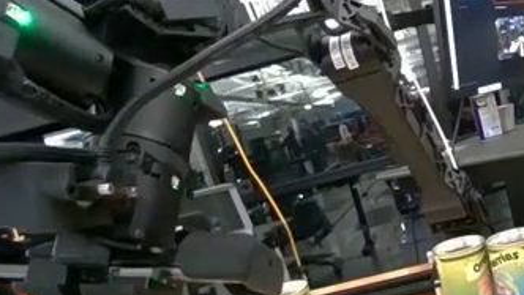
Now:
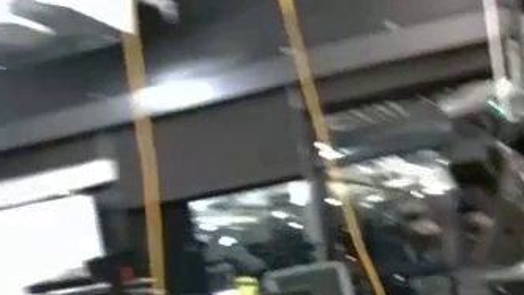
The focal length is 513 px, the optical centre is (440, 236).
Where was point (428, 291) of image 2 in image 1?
[330, 205]
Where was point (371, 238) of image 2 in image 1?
[265, 158]
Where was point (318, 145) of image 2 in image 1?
hidden
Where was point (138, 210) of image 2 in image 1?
out of view
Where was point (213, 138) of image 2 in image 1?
hidden
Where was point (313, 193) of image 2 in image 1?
hidden
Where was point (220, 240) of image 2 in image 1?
hidden
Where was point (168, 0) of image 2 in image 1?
out of view
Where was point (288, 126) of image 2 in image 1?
hidden
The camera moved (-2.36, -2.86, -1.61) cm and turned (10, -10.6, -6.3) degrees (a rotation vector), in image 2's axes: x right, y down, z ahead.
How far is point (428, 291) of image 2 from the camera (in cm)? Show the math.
In image 1: (330, 205)
Lens distortion: small
With the camera's turn undone = (330, 205) rotated by (-10, 10.6, 6.3) degrees = (425, 288)
Parallax in x = 425 - 428 = -3 px, too small to triangulate
Depth ≈ 376.2 cm
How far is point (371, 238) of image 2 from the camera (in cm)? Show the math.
In image 1: (265, 158)
Lens distortion: small
With the camera's turn undone = (265, 158) rotated by (-10, 10.6, 6.3) degrees = (372, 237)
Parallax in x = 372 - 371 = 1 px, too small to triangulate
Depth ≈ 374.0 cm
